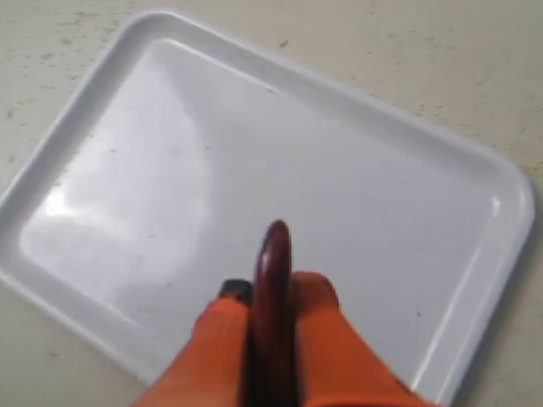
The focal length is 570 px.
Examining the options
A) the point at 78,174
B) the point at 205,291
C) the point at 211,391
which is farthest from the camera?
the point at 78,174

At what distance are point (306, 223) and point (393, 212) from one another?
0.046m

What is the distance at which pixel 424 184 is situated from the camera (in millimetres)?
303

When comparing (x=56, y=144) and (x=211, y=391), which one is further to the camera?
(x=56, y=144)

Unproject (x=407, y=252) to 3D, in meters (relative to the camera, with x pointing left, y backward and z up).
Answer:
(-0.070, -0.295, -0.025)

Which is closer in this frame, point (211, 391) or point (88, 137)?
point (211, 391)

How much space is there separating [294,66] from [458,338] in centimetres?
16.7

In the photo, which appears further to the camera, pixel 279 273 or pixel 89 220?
pixel 89 220

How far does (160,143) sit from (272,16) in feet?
0.338

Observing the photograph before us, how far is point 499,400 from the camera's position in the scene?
0.901 feet

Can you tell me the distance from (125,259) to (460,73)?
0.212m

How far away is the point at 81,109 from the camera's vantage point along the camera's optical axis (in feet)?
1.111

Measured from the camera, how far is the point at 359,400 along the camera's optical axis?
0.075 metres

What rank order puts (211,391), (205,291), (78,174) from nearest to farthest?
(211,391), (205,291), (78,174)

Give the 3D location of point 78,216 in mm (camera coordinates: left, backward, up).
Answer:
(109, -324, -7)

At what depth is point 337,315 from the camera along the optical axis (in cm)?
9.9

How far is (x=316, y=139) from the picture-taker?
0.317m

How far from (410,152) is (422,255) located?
0.056 metres

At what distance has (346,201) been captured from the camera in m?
0.306

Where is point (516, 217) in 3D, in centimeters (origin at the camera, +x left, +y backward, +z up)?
(-12.1, -28.6, -0.7)

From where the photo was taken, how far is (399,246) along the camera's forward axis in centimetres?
29.7

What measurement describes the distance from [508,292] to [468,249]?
0.089ft

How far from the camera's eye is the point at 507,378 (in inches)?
10.87
